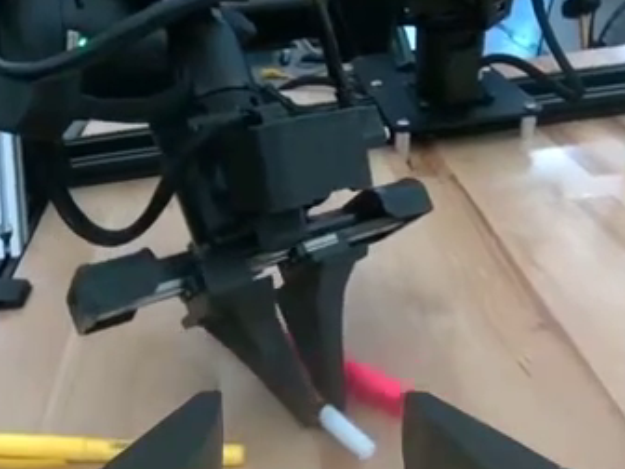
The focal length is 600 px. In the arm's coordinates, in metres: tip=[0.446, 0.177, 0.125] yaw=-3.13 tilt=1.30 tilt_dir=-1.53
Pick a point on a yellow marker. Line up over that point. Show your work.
Yellow marker: pixel (8, 451)
Spot straight below the gripper: below the picture
Error right in the picture ≈ -0.146 m
Error up in the picture ≈ 0.112 m
Picture right, in the arm's axes = (cos(yaw), sin(yaw)) = (cos(-3.13), sin(-3.13)) = (-1.000, -0.012)
Picture up, in the arm's axes = (-sin(yaw), cos(yaw)) = (0.012, -1.000)
Move = error right * picture right + error up * picture up = -0.146 * (-1.000, -0.012) + 0.112 * (0.012, -1.000) = (0.147, -0.110) m
New position = tip + move = (0.446, 0.177) + (0.147, -0.110) = (0.593, 0.067) m
Distance to move = sqrt(0.147^2 + (-0.110)^2) = 0.184 m
Already lined up (within 0.02 m)? 0.184 >= 0.02, so no
